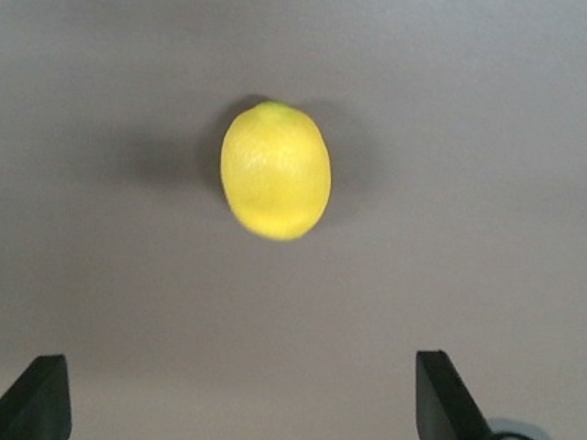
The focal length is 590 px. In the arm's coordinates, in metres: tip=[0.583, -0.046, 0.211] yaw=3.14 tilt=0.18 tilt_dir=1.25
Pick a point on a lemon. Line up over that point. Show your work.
Lemon: at (273, 149)
Going straight down, the gripper lands at: (275, 173)
Offset right in the picture ≈ -0.001 m
Offset up in the picture ≈ 0.013 m
Picture right, in the arm's axes = (cos(yaw), sin(yaw)) = (cos(3.14), sin(3.14)) = (-1.000, 0.002)
Picture up, in the arm's axes = (-sin(yaw), cos(yaw)) = (-0.002, -1.000)
Move = offset right · picture right + offset up · picture up = -0.001 · (-1.000, 0.002) + 0.013 · (-0.002, -1.000) = (0.001, -0.013) m
Target = tip + move = (0.583, -0.046) + (0.001, -0.013) = (0.584, -0.059) m
Distance to move = √(0.001² + (-0.013)²) = 0.013 m
Already lined up (within 0.02 m)? 0.013 < 0.02, so yes
